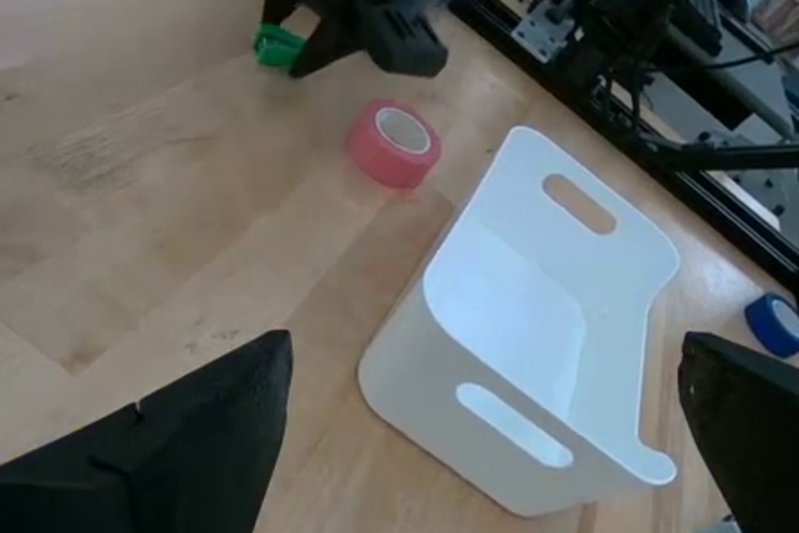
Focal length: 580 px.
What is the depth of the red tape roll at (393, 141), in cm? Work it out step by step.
Actual span ≈ 5.9 cm
Edge pixels: (359, 117), (429, 172)
Span in the image = sqrt((429 - 359)^2 + (172 - 117)^2) = 89 px
Depth = focal length * actual span / span in the image = 580 * 5.9 / 89 = 38.4 cm
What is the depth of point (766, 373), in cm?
8.4
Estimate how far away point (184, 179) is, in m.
0.30
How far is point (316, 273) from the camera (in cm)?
31.2
